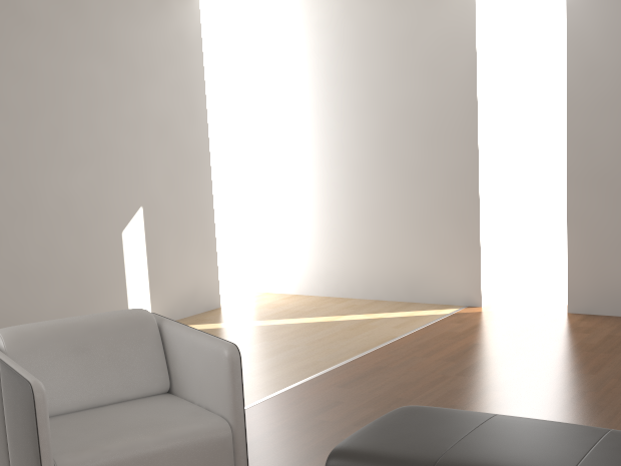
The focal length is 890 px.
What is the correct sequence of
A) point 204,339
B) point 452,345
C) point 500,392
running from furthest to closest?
point 452,345 → point 500,392 → point 204,339

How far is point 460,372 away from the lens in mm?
5158

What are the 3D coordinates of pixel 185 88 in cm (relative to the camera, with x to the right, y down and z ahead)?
(-99, -114, 722)

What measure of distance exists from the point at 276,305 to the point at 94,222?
1812 millimetres

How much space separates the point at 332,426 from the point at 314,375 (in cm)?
96

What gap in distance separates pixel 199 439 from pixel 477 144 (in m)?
4.27

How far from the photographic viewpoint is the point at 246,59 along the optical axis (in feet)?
26.3

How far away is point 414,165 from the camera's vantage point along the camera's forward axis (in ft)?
23.7

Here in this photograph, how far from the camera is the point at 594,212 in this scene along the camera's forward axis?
6.43 m

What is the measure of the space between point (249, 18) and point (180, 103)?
4.14ft

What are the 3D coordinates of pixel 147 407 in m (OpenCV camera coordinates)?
(-0.65, 0.70, 3.56)

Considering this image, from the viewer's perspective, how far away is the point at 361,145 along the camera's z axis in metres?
7.47

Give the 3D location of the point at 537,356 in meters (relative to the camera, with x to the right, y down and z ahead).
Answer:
(1.41, 0.77, 5.42)

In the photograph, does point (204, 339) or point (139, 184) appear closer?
point (204, 339)

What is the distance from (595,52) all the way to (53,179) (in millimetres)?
3879

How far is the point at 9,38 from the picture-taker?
5854 millimetres

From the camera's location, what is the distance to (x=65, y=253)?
6233mm

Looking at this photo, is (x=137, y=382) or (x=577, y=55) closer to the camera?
(x=137, y=382)

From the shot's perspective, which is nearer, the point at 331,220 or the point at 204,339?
the point at 204,339

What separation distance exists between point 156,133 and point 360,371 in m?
2.72

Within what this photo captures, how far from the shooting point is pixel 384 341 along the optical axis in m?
6.05

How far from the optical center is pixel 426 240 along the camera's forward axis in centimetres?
723

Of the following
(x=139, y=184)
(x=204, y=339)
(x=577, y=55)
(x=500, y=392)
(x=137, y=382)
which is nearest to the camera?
(x=204, y=339)
